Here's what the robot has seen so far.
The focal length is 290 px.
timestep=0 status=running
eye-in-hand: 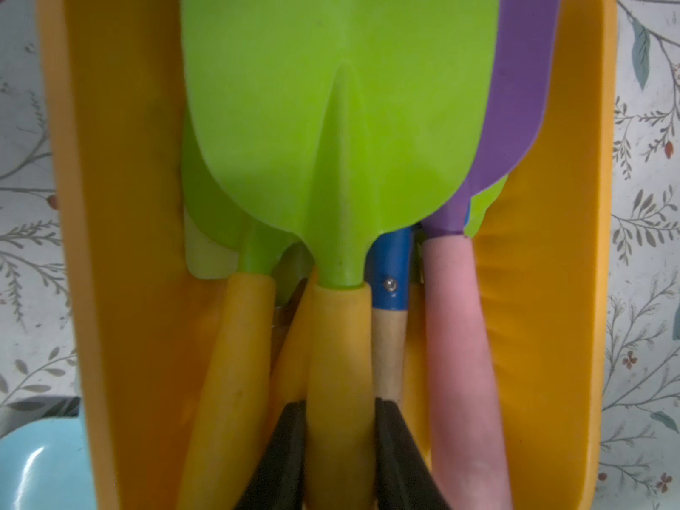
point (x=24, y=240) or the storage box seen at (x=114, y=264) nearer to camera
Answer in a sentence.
The storage box seen at (x=114, y=264) is closest.
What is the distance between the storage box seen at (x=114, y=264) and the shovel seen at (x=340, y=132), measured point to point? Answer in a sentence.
That's roughly 6.9 centimetres.
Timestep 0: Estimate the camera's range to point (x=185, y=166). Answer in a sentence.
It's 11.3 centimetres away.
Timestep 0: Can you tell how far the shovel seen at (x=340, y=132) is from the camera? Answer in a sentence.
The depth is 7.3 centimetres.
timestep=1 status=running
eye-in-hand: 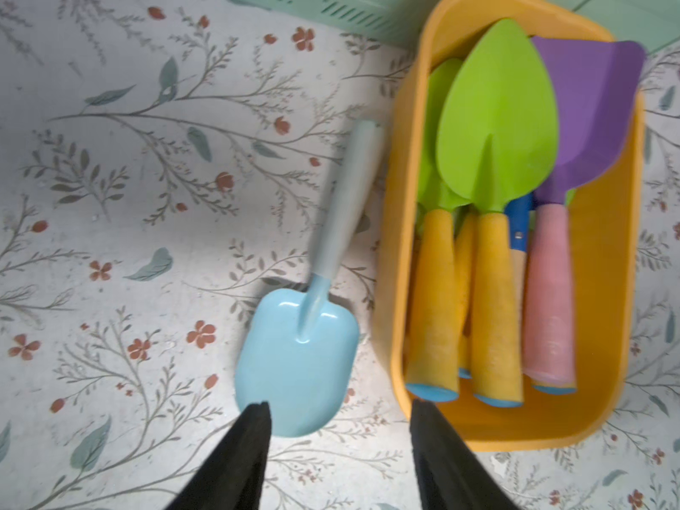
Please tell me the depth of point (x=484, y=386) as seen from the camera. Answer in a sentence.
I'd say 15.9 centimetres.
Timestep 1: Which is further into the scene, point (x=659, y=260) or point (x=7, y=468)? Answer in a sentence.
I think point (x=659, y=260).
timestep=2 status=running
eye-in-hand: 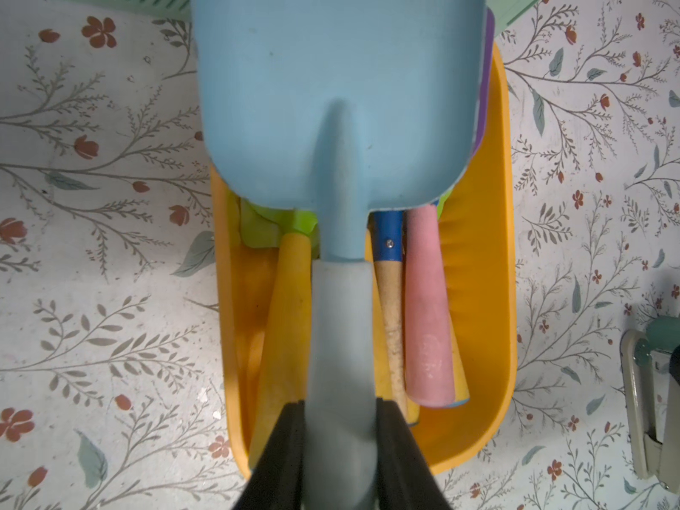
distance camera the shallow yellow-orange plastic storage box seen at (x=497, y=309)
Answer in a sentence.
The camera is 17.9 centimetres from the shallow yellow-orange plastic storage box seen at (x=497, y=309).
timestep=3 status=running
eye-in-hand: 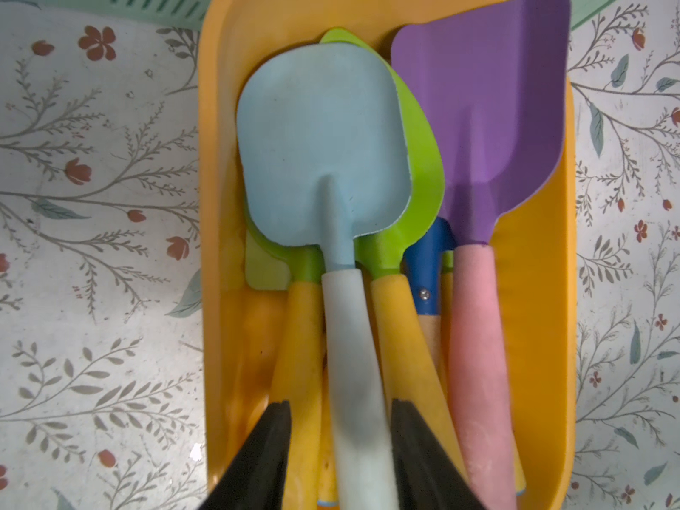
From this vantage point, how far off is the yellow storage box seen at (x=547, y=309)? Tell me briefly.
About 14.4 centimetres from the camera.
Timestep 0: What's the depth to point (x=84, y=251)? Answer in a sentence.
That's 6.7 centimetres.
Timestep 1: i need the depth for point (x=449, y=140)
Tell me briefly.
Looks like 18.9 centimetres.
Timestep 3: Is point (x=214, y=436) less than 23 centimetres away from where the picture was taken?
yes
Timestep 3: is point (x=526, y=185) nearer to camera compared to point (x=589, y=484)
yes
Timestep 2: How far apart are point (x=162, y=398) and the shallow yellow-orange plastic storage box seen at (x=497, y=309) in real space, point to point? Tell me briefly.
About 20.9 centimetres.
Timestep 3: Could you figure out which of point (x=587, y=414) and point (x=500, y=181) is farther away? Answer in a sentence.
Point (x=587, y=414) is the more distant one.
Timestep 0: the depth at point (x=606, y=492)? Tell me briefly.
Estimated at 20.4 centimetres.
